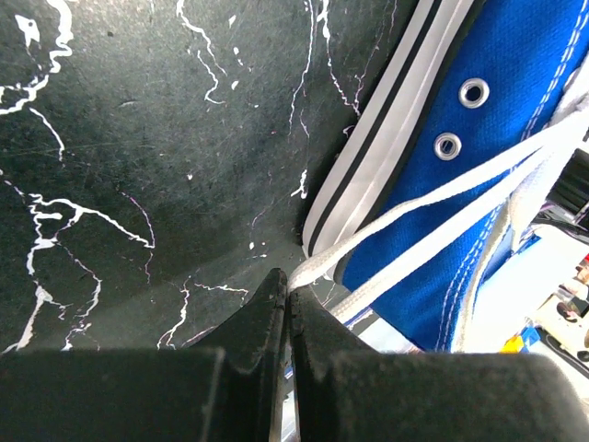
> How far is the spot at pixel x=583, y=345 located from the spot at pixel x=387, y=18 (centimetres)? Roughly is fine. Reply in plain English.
The distance from the spot at pixel x=583, y=345 to the spot at pixel x=387, y=18 is 302 centimeters.
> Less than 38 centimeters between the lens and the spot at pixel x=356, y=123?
Yes.
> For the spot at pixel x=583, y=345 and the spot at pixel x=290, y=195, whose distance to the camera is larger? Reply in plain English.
Of the two, the spot at pixel x=583, y=345 and the spot at pixel x=290, y=195, the farther is the spot at pixel x=583, y=345.
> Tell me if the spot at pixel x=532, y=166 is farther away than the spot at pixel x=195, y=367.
Yes.
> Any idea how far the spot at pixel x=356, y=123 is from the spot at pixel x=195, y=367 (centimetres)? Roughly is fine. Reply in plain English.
The straight-line distance between the spot at pixel x=356, y=123 and the spot at pixel x=195, y=367 is 14 centimeters.
